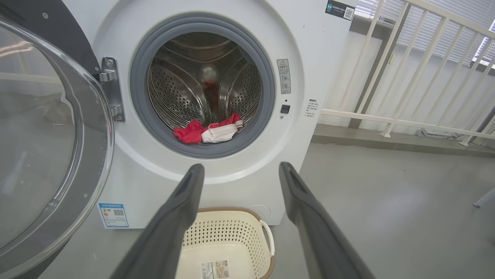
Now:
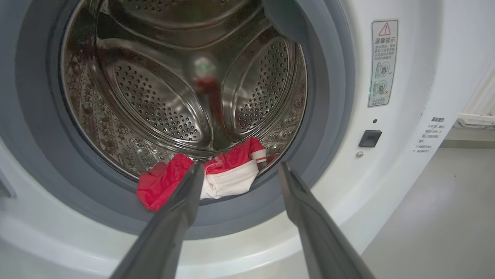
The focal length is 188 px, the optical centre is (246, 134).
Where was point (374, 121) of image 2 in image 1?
[285, 100]
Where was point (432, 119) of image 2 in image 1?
[309, 100]
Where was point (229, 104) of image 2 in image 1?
[223, 98]
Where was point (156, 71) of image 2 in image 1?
[178, 74]
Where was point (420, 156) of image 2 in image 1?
[309, 119]
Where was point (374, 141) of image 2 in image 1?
[287, 110]
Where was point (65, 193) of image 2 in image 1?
[149, 123]
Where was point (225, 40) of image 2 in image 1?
[223, 58]
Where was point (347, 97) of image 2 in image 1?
[271, 88]
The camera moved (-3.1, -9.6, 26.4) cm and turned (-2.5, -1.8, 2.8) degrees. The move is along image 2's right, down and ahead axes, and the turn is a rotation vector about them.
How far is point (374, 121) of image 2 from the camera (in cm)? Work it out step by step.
Same point in image 1: (285, 100)
Lens distortion: small
With the camera's turn undone = (285, 100) rotated by (2.5, 1.8, -2.8) degrees = (290, 89)
Disparity in x = 290 - 374 = -84 px
Pixels from centre = 290 - 246 = 44 px
Depth = (focal length * move right - pixels from centre * move ahead) / disparity = (188 * (-3.1) - 44 * 26.4) / (-84) = (-582.8 - 1161.6) / (-84) = -1744.4 / (-84) = 20.8 cm
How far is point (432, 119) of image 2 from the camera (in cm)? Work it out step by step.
Same point in image 1: (309, 100)
Lens distortion: too large to triangulate
Depth by eye ~ 18.9 cm
